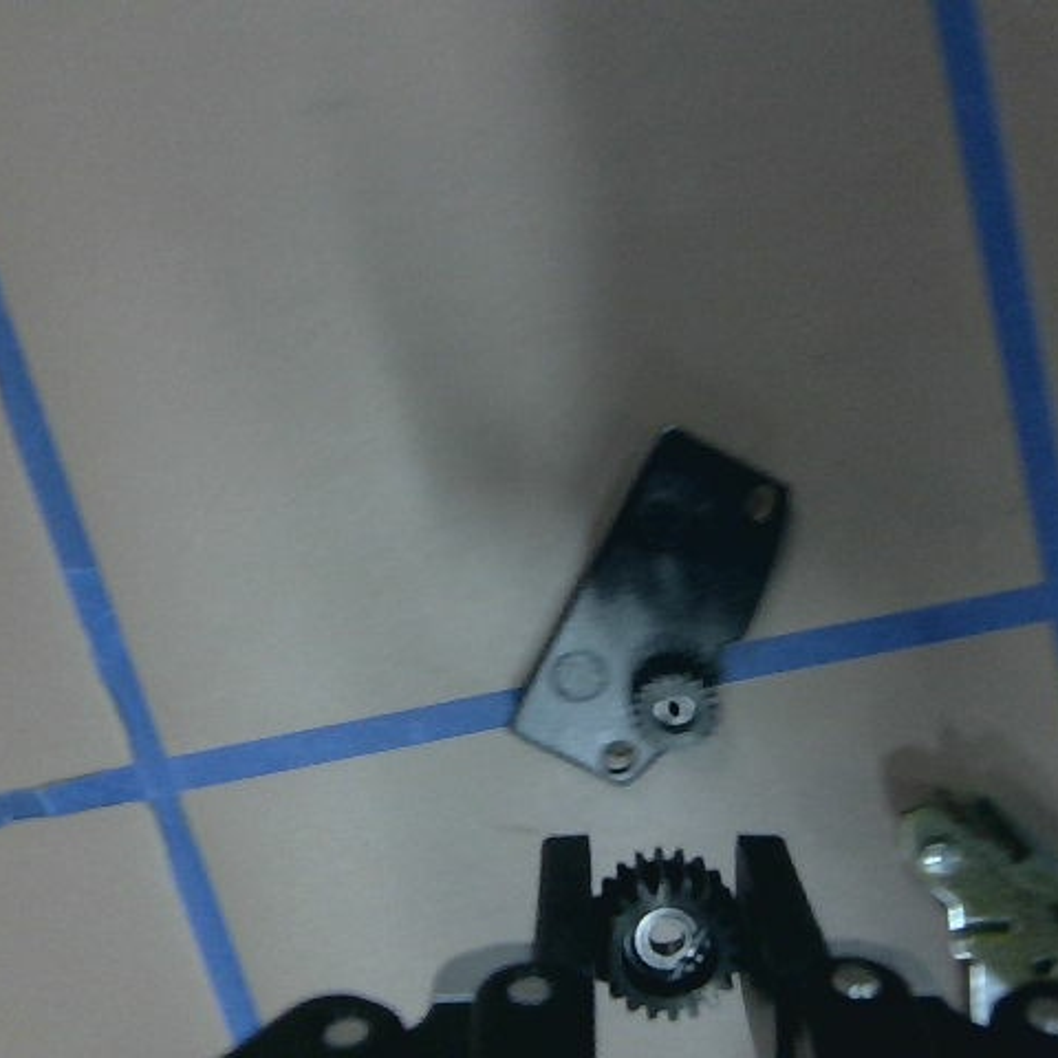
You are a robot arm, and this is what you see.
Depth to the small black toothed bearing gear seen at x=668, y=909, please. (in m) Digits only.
0.142
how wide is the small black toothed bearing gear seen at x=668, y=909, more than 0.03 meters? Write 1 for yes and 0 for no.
0
